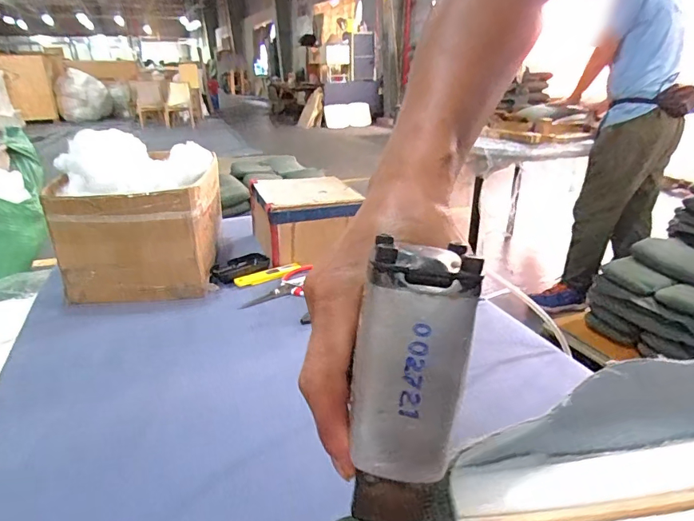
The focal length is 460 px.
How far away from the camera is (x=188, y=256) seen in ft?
2.488

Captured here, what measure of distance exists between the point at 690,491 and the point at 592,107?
2581 mm

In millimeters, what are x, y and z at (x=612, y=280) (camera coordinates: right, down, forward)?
(1021, 76, 1822)

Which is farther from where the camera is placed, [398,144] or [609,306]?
[609,306]

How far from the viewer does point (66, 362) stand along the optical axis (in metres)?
0.586

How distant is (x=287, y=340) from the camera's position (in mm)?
672

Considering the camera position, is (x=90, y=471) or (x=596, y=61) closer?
(x=90, y=471)

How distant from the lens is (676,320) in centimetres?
158.7

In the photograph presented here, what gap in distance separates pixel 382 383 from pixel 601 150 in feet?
7.645

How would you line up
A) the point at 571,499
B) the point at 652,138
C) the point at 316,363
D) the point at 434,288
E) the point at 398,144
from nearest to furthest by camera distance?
the point at 434,288 → the point at 316,363 → the point at 571,499 → the point at 398,144 → the point at 652,138

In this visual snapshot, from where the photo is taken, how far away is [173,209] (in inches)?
28.42

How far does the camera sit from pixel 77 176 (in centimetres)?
73.3

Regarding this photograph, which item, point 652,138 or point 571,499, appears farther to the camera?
point 652,138

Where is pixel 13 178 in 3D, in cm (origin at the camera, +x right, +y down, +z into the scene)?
(-140.9, -34.5, 184.7)

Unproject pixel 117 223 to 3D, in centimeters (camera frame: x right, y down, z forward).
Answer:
(-36.8, -5.9, 70.9)

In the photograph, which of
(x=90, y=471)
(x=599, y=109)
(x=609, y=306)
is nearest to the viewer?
(x=90, y=471)

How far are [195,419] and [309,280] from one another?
0.352 metres

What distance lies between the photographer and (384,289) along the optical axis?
167 millimetres

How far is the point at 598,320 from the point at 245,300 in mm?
1485

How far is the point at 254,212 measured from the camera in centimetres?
104.3

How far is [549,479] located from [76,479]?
41.2cm

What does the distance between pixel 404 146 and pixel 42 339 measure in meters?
0.656

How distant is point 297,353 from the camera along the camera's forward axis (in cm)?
63.5
